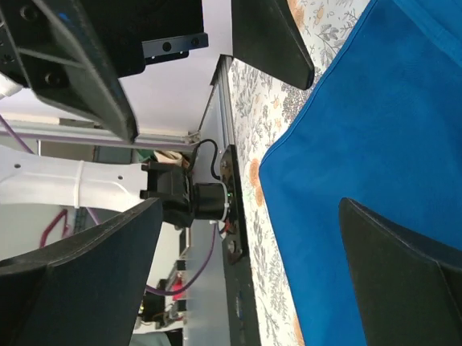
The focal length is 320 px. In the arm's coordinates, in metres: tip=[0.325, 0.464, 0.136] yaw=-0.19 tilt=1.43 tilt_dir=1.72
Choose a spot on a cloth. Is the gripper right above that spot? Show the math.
Cloth: at (399, 132)
Spot straight below the gripper: (416, 218)
Offset right in the image: about 0.000 m
Offset up in the image: about 0.057 m
Image right, in the arm's axes = (cos(yaw), sin(yaw)) = (cos(-0.19), sin(-0.19)) = (0.982, -0.189)
Image up, in the arm's axes = (-sin(yaw), cos(yaw)) = (0.189, 0.982)
Move = offset right * image right + offset up * image up = 0.000 * (0.982, -0.189) + 0.057 * (0.189, 0.982) = (0.011, 0.056) m
Target = tip + move = (0.325, 0.464) + (0.011, 0.056) = (0.336, 0.520) m
Length of the move = sqrt(0.011^2 + 0.056^2) = 0.057 m
Lined up (within 0.02 m)? 0.057 >= 0.02, so no
